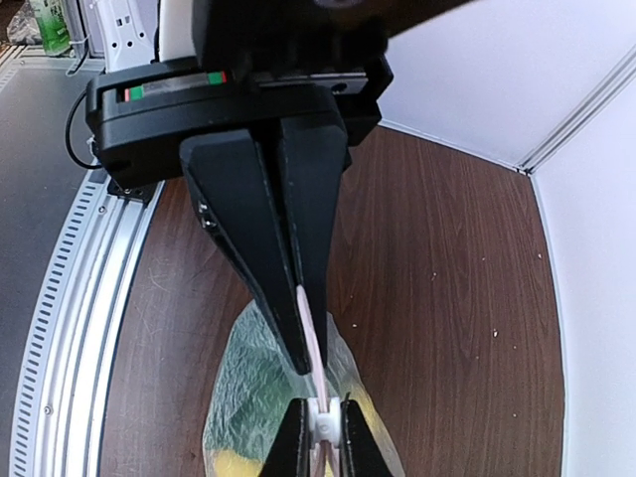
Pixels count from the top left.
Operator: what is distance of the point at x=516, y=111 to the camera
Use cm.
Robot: 58 centimetres
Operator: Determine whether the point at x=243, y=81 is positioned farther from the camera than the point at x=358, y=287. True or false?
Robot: false
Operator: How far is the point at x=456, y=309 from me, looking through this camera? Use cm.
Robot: 47 centimetres
